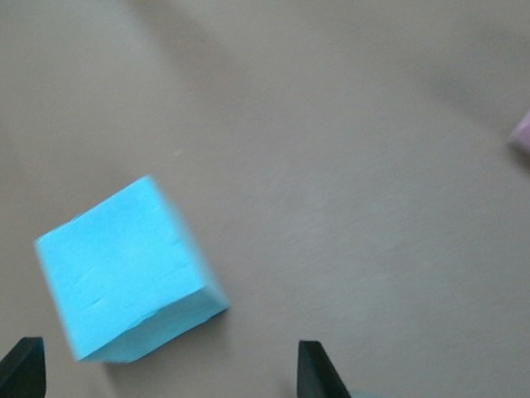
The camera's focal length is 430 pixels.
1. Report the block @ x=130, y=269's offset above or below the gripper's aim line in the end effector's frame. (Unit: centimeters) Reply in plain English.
It's 2.5 cm up.
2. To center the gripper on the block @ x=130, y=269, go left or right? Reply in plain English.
The answer is left.
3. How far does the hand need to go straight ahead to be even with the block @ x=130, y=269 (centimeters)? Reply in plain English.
Approximately 2.1 cm.
